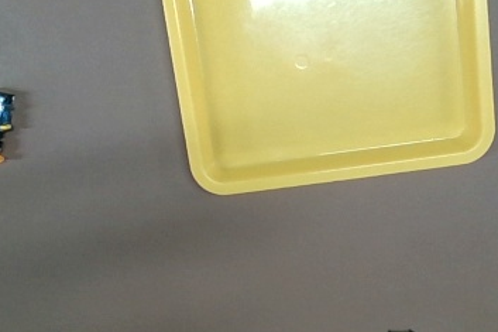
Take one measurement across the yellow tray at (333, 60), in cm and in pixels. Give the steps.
Physical span ~ 33.2 cm
Edge pixels: (175, 77), (486, 32)
Span in the image = sqrt((486 - 175)**2 + (77 - 32)**2) = 314 px
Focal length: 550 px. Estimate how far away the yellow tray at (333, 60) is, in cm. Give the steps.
Distance = focal length * physical span / span in the image = 550 * 33.2 / 314 = 58.2 cm
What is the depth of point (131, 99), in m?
0.620
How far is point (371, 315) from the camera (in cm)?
66.0
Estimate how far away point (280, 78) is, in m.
0.611
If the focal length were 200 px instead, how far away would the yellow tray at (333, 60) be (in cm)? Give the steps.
Distance = focal length * physical span / span in the image = 200 * 33.2 / 314 = 21.1 cm
